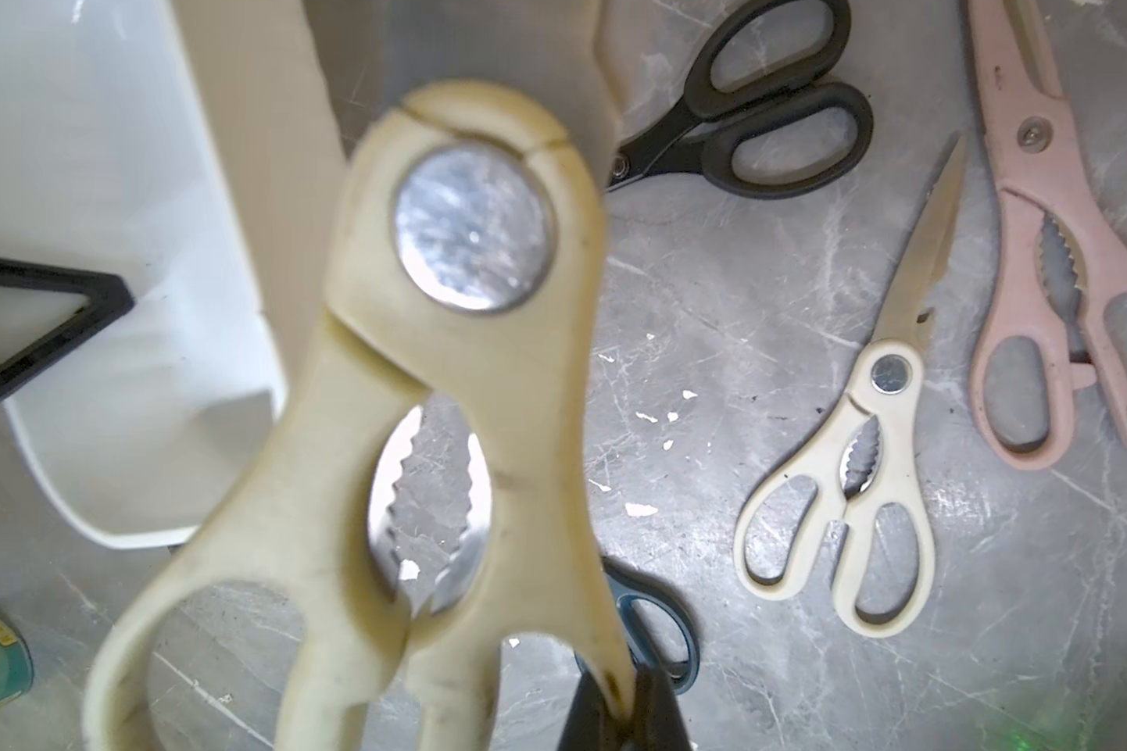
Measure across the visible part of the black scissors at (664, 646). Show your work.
True size ≈ 6.2 cm
Edge pixels: (642, 576), (680, 693)
Size in pixels = √((680 - 642)² + (693 - 576)²) = 123 px
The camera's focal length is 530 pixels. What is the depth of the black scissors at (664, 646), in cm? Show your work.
Distance = focal length · true size / size in pixels = 530 · 6.2 / 123 = 26.7 cm
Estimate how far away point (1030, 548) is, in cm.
22.2
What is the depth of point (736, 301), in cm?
23.7
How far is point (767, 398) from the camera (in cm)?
24.0
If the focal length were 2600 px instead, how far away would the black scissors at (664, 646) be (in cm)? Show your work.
Distance = focal length · true size / size in pixels = 2600 · 6.2 / 123 = 131.1 cm
